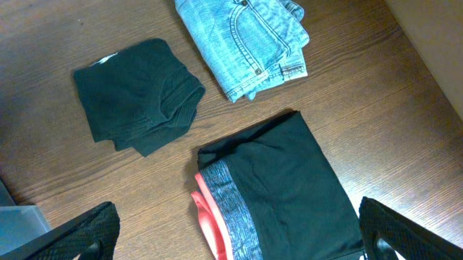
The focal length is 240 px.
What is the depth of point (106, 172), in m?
0.35
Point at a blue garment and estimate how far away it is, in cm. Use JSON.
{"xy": [249, 35], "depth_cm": 35.0}
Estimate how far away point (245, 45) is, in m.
0.35
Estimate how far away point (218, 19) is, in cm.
34.9
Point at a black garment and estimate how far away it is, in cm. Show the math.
Position in the image: (140, 91)
Endpoints: (89, 123), (193, 76)
Apparent size = sqrt((193 - 89)^2 + (123 - 76)^2) = 114 px
Actual size: about 16.2 cm
Depth = focal length * actual size / apparent size = 240 * 16.2 / 114 = 34.1 cm
